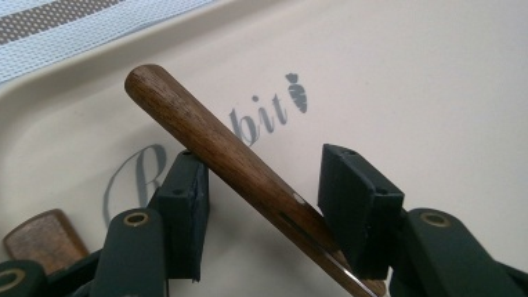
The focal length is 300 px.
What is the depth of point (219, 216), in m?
0.111
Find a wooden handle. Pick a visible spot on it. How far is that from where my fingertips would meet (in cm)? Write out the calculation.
Where the fingertips would meet: pixel (261, 171), depth ≈ 11.2 cm
Wooden handle: pixel (219, 138), depth ≈ 8.2 cm
Ahead = object depth − fingertip depth = 8.2 − 11.2 = -3.0 cm
Right of the fingertips ≈ -1.4 cm
Down from the fingertips ≈ -0.9 cm
Straight-line distance = √(ahead² + right² + down²) = √((-3.0)² + (-1.4)² + (-0.9)²) = 3.4 cm
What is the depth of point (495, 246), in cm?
14.2
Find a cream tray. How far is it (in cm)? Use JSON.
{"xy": [426, 104], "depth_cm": 15.9}
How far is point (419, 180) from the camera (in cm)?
14.2
